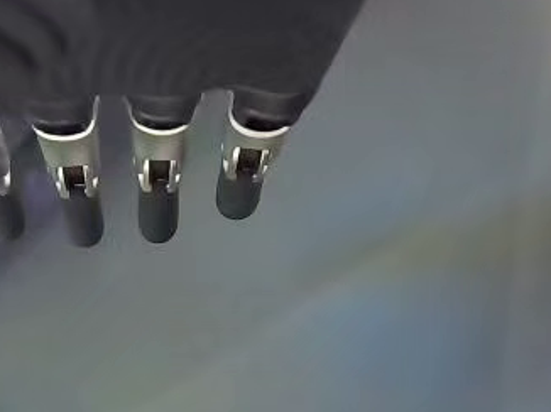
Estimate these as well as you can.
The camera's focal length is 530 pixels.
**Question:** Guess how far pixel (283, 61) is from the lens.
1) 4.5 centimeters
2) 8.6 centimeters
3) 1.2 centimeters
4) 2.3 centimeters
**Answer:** 2

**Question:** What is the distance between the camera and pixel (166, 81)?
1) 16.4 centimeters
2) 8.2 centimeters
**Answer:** 2

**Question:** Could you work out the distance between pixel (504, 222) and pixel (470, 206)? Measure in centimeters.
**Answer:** 1.6 centimeters.

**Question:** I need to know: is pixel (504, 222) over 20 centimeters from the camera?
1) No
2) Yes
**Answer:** 2

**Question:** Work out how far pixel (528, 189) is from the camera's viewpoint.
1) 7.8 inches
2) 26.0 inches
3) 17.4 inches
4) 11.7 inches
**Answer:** 4

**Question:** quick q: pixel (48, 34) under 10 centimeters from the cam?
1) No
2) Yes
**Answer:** 2

